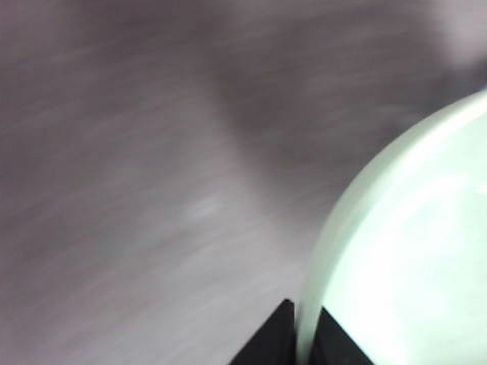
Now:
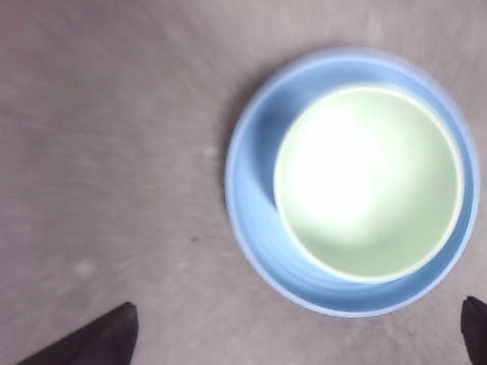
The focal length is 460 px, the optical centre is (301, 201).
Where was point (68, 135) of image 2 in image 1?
[252, 28]
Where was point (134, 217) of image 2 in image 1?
[290, 164]
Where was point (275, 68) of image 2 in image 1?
out of view
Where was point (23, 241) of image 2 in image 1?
[145, 140]
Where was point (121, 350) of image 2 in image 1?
on the gripper
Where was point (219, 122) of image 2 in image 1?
[430, 88]
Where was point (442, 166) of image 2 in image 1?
out of view
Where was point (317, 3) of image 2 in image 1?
out of view
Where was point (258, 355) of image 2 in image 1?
out of view
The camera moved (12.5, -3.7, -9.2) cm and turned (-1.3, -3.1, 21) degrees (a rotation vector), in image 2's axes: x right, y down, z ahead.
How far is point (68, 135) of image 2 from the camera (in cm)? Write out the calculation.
Same point in image 1: (252, 28)
Lens distortion: small
Without the rotation = (252, 28) rotated by (1.3, 3.1, -21) degrees = (216, 42)
Parallax in x = 216 - 68 = 148 px
Pixels from centre = 216 - 301 = -85 px
Depth = (focal length * move right - pixels from centre * move ahead) / parallax = (460 * 12.5 - (-85) * (-9.2)) / 148 = (5750 - 782) / 148 = 4968 / 148 = 33.6 cm
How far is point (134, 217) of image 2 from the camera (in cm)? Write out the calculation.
Same point in image 1: (290, 164)
Lens distortion: small
Without the rotation = (290, 164) rotated by (1.3, 3.1, -21) degrees = (300, 156)
Parallax in x = 300 - 134 = 166 px
Pixels from centre = 300 - 301 = -1 px
Depth = (focal length * move right - pixels from centre * move ahead) / parallax = (460 * 12.5 - (-1) * (-9.2)) / 166 = (5750 - 9.2) / 166 = 5740.8 / 166 = 34.6 cm
